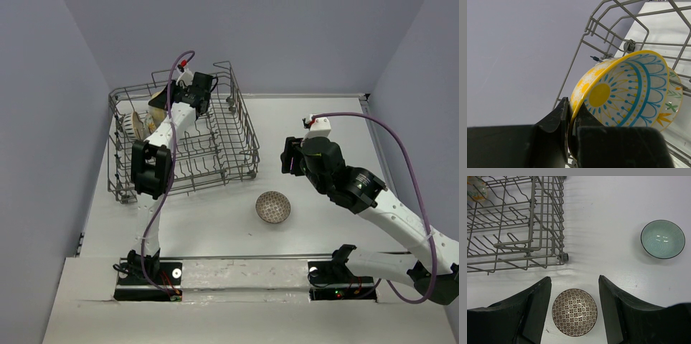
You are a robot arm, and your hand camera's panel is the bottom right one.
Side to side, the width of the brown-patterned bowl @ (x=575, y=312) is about 116 millimeters.
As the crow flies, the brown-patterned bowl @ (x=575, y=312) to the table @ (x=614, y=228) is 288 millimeters.
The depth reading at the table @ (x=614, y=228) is 453 millimeters.
